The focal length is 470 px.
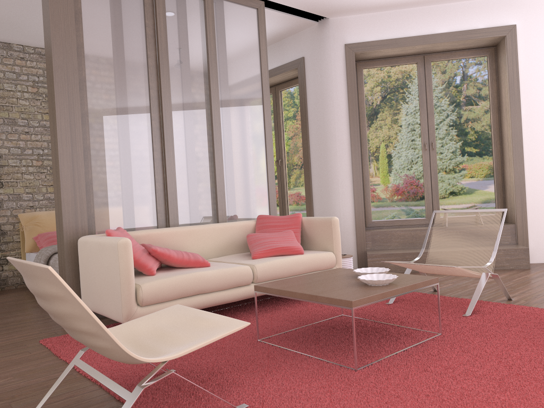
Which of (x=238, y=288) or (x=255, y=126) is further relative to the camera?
(x=255, y=126)

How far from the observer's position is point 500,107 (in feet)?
19.8

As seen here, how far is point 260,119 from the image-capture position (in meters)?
5.30

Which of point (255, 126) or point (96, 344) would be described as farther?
point (255, 126)

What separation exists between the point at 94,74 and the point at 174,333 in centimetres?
283

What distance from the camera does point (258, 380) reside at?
2.46 meters

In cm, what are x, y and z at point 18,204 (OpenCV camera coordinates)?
(-336, 1, 625)

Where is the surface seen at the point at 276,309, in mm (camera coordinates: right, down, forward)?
(38, 899, 3994)

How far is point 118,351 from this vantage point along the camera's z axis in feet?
6.01

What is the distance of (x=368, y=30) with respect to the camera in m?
5.97

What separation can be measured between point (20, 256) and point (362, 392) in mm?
5499

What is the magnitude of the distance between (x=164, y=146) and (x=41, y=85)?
306 centimetres

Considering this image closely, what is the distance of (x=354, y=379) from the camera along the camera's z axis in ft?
7.80

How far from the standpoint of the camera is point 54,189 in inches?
157

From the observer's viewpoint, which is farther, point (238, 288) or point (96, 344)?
point (238, 288)

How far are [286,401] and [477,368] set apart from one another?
3.39 ft

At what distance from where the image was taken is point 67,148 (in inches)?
154

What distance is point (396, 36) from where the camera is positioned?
592 centimetres

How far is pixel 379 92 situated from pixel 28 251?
5006 millimetres

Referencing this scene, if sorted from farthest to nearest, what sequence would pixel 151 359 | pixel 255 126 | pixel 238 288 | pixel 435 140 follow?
pixel 435 140
pixel 255 126
pixel 238 288
pixel 151 359

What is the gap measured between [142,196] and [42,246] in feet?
7.29

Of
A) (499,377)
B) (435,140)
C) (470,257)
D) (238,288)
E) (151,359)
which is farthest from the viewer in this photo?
(435,140)

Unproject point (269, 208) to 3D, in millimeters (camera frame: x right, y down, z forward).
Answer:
(-33, 51, 5332)
